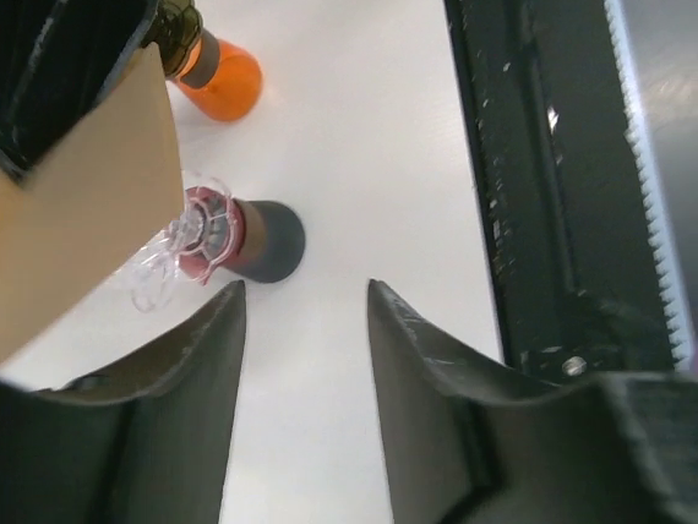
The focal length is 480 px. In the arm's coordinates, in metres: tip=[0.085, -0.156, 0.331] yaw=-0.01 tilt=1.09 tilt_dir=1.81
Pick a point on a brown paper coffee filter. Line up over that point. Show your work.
Brown paper coffee filter: pixel (39, 243)
Spot straight below the gripper: (460, 301)
Offset right in the picture ≈ -0.075 m
Offset up in the picture ≈ 0.015 m
Picture right, in the arm's axes = (cos(yaw), sin(yaw)) = (cos(-0.01), sin(-0.01)) = (1.000, -0.010)
Picture up, in the arm's axes = (-sin(yaw), cos(yaw)) = (0.010, 1.000)
Move = offset right * picture right + offset up * picture up = -0.075 * (1.000, -0.010) + 0.015 * (0.010, 1.000) = (-0.075, 0.016) m
New position = tip + move = (0.085, -0.156) + (-0.075, 0.016) = (0.010, -0.140) m
Distance to move = sqrt((-0.075)^2 + 0.016^2) = 0.077 m
Lined up before moving (within 0.02 m)? 0.077 >= 0.02, so no
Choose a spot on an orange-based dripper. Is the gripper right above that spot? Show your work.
Orange-based dripper: pixel (222, 77)
Spot straight below the gripper: (460, 301)
Offset right in the picture ≈ -0.222 m
Offset up in the picture ≈ 0.238 m
Picture right, in the arm's axes = (cos(yaw), sin(yaw)) = (cos(-0.01), sin(-0.01)) = (1.000, -0.010)
Picture up, in the arm's axes = (-sin(yaw), cos(yaw)) = (0.010, 1.000)
Move = offset right * picture right + offset up * picture up = -0.222 * (1.000, -0.010) + 0.238 * (0.010, 1.000) = (-0.220, 0.240) m
New position = tip + move = (0.085, -0.156) + (-0.220, 0.240) = (-0.135, 0.084) m
Distance to move = sqrt((-0.220)^2 + 0.240^2) = 0.326 m
Lined up (within 0.02 m)? 0.326 >= 0.02, so no
